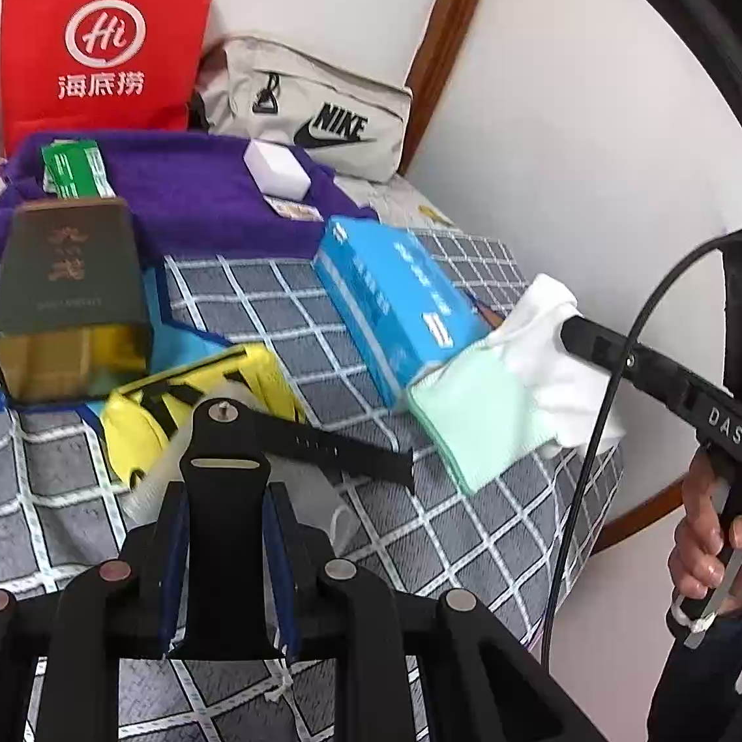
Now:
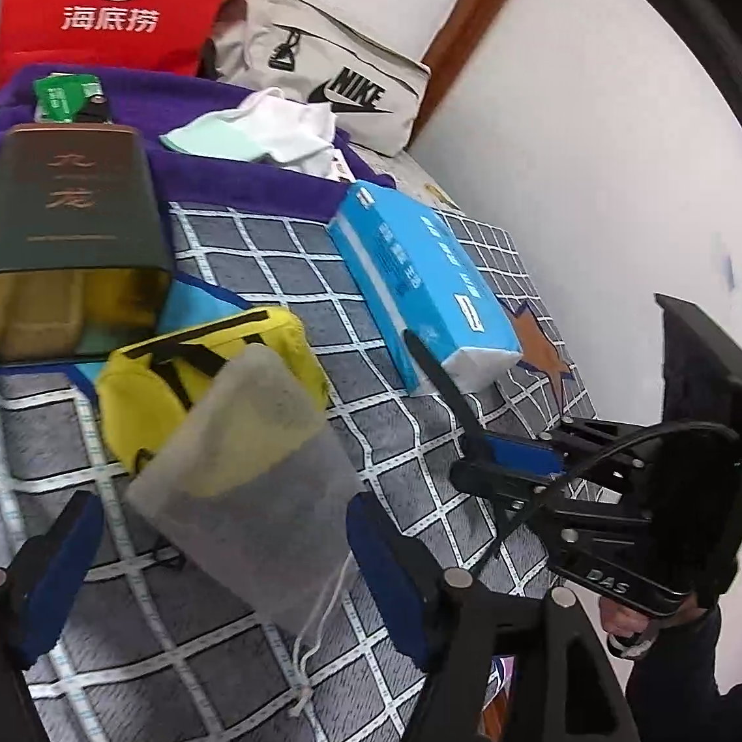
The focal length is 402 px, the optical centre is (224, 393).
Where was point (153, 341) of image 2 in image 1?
[145, 382]
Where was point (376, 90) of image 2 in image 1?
[359, 121]
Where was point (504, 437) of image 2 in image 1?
moved
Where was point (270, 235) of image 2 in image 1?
[256, 278]
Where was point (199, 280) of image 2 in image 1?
[190, 326]
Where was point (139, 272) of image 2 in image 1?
[128, 327]
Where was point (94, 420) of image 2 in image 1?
[101, 449]
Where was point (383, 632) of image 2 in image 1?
hidden
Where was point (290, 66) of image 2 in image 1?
[273, 109]
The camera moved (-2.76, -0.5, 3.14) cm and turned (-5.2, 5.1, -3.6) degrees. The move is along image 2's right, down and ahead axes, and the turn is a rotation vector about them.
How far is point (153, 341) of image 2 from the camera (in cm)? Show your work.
Same point in image 1: (145, 382)
Lens distortion: small
Without the rotation = (145, 382) rotated by (5.2, -5.1, 3.6) degrees = (108, 338)
Shift in x = 108 - 153 = -45 px
Pixels from centre = 108 - 224 = -116 px
Depth = (focal length * move right - pixels from centre * move ahead) / shift = (402 * (-2.76) - (-116) * 3.14) / (-45) = (-1109.52 - (-364.24)) / (-45) = -745.28 / (-45) = 16.6 cm
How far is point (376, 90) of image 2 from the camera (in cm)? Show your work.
Same point in image 1: (359, 121)
Lens distortion: too large to triangulate
Depth by eye ≈ 39.0 cm
